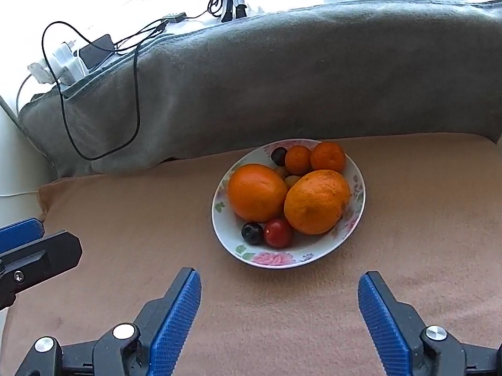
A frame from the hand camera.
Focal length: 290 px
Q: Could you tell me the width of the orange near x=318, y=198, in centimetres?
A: Probably around 7.1 cm.
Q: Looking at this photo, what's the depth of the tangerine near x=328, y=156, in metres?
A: Somewhere near 0.322 m.
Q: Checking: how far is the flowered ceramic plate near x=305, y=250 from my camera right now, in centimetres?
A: Roughly 29.8 cm from the viewpoint.
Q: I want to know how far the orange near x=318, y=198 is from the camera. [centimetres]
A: The orange near x=318, y=198 sits about 27.1 cm away.
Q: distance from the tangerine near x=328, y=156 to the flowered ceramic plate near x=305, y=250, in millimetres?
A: My estimate is 108 mm.
